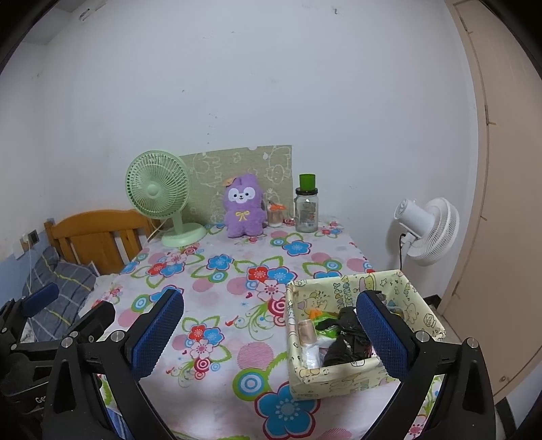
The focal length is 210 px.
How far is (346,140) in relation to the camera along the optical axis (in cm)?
69.6

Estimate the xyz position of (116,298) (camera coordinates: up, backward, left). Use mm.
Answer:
(-168, -406, 388)

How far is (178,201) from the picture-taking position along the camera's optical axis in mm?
577

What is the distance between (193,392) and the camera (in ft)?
0.729

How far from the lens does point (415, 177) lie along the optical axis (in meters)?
0.742

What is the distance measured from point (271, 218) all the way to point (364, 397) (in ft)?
2.020

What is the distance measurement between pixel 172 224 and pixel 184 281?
1.374ft

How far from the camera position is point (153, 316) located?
78 millimetres

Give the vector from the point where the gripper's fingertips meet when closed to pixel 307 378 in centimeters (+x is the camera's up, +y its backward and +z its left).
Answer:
(-10.4, -3.3, -3.6)

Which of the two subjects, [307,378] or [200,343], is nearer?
[307,378]

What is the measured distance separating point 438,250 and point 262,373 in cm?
69.4

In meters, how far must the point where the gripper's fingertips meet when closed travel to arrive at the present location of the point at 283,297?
0.302

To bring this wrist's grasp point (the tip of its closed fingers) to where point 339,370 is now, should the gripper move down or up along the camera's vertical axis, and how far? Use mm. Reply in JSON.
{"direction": "down", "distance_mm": 100}

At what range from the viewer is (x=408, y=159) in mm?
713

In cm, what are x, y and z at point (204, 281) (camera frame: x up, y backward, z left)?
(-11.8, -47.6, 15.5)

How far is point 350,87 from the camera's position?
606mm

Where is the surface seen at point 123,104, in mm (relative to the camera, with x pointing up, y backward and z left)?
(538, -594, 616)

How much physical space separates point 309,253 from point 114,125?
93.8 centimetres

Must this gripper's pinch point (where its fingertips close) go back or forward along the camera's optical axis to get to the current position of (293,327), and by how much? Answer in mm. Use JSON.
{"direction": "forward", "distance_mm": 96}

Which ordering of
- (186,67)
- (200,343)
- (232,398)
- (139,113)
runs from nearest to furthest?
(232,398), (200,343), (186,67), (139,113)

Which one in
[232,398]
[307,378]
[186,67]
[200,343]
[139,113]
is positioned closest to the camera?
[307,378]

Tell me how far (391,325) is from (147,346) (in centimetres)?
10.1

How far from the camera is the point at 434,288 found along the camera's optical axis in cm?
102.1

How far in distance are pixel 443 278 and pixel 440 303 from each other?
200 mm

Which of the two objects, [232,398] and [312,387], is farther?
[232,398]

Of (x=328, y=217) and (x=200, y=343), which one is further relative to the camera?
(x=328, y=217)

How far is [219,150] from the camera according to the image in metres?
0.709
